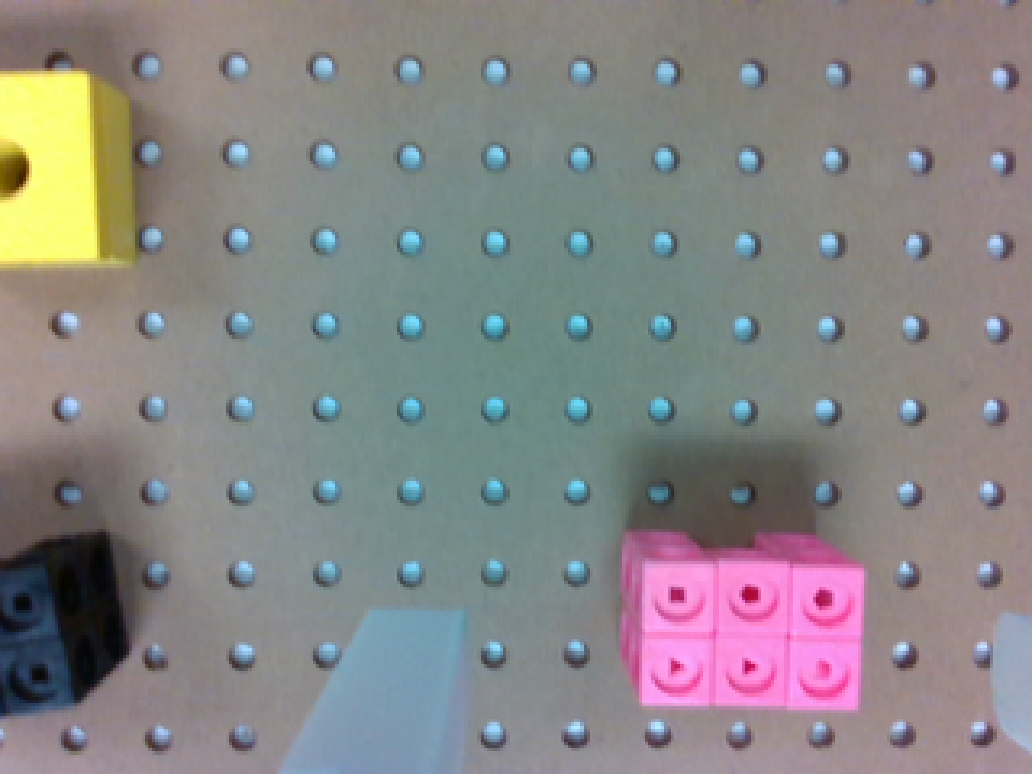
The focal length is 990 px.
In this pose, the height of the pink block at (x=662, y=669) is 4.0cm.
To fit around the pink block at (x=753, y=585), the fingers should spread 1.9cm.
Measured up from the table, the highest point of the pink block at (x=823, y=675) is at 3.9cm.
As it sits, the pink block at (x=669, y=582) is 4.1cm tall.
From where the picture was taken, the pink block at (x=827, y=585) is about 26.5cm away.
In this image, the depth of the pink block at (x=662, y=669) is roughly 26.6cm.
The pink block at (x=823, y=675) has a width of 1.8cm.
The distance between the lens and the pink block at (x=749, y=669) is 26.7cm.
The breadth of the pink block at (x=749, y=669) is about 1.9cm.
